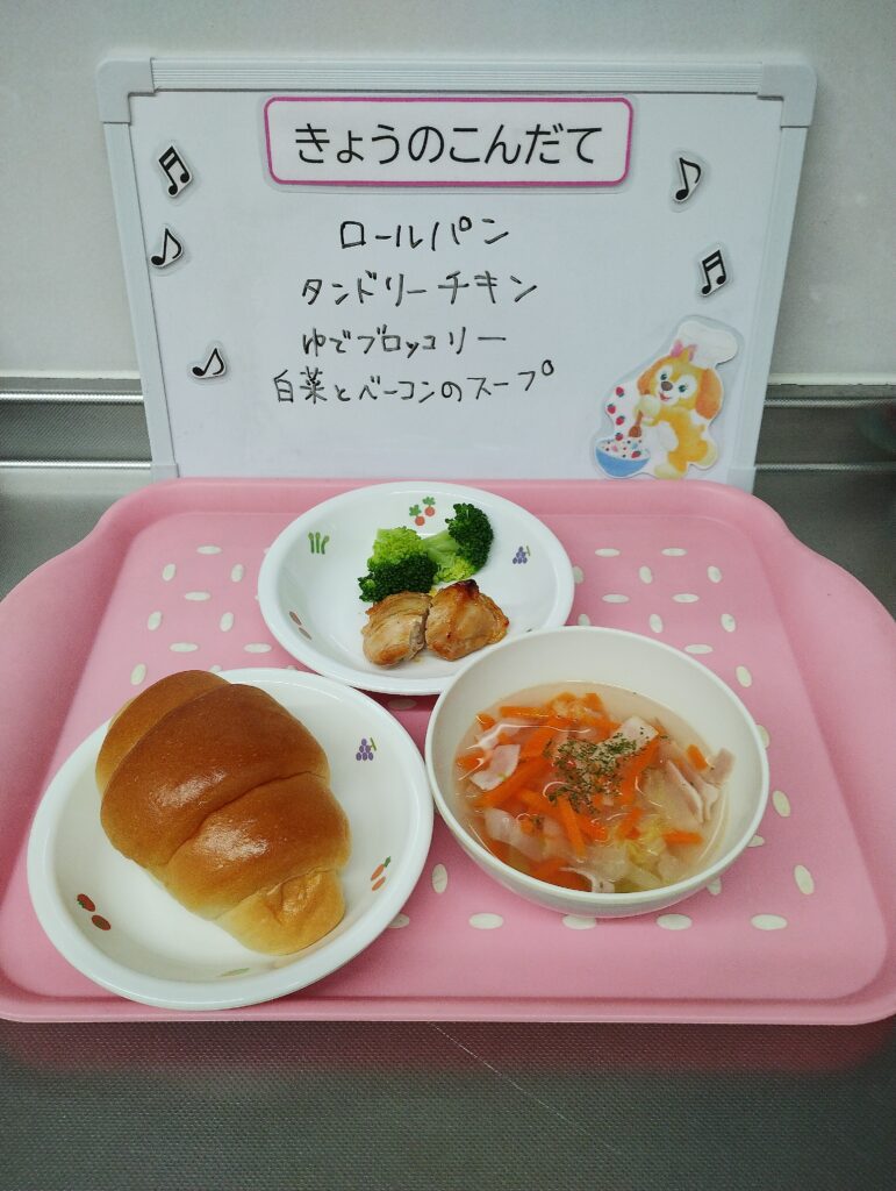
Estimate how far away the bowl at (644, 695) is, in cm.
44.1
